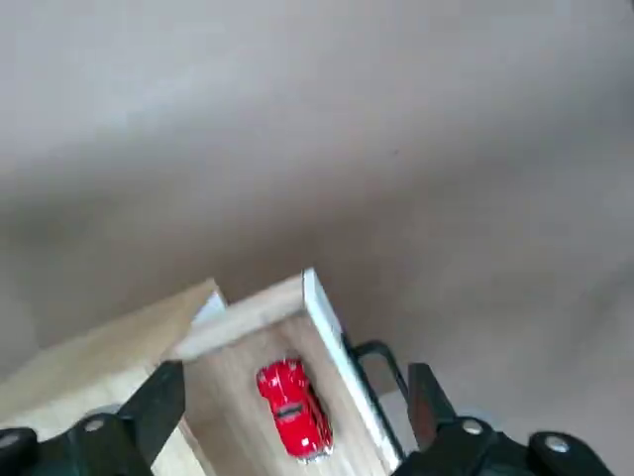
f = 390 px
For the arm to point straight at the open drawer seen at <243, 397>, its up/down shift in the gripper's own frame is 131mm down.
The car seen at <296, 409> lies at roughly 358mm from the camera.
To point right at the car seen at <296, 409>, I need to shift 16mm to the left and 129mm down.
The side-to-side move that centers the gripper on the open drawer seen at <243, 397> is 71mm to the left.
